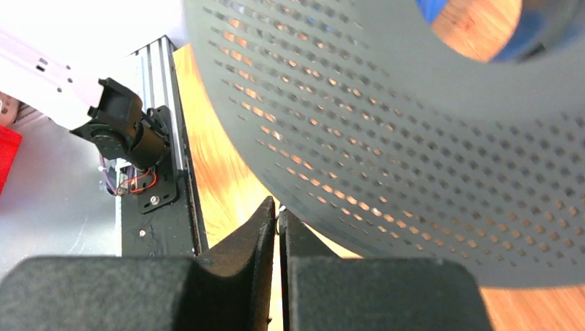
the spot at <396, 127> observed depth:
4 inches.
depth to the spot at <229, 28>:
4 inches.
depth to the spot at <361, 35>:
4 inches.
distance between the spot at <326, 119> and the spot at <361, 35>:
1 inch.
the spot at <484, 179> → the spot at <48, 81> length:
17 inches.
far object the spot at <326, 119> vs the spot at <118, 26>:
The spot at <118, 26>.
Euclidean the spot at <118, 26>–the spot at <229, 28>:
27 inches.
